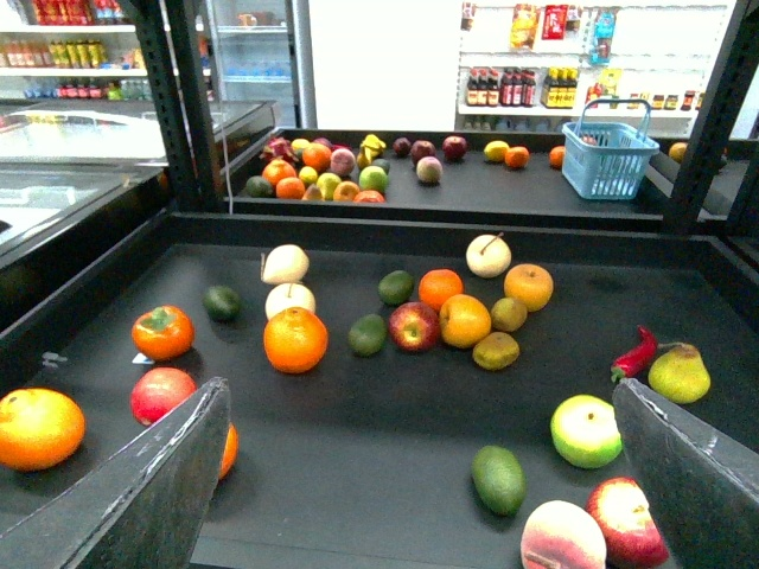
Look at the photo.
Between the lemon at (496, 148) and the image centre, which has the smaller pixel x-coordinate, the object or the centre?
[A] the object
[B] the centre
[B] the centre

Which of the lemon or the red apple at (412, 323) leaves more empty space between itself and the top of the image?
[A] the red apple
[B] the lemon
[A] the red apple

First claim: the red apple is nearer the camera than the lemon. Second claim: the lemon is nearer the camera than the red apple. Which is true, the second claim or the first claim?
[A] the second claim
[B] the first claim
[B] the first claim

If this photo were turned upside down, which would then appear lower in it: the lemon or the red apple?
[A] the lemon
[B] the red apple
[A] the lemon

Using a camera frame where z increases straight out from the lens, is the z value of the red apple smaller than that of the lemon?
[A] yes
[B] no
[A] yes

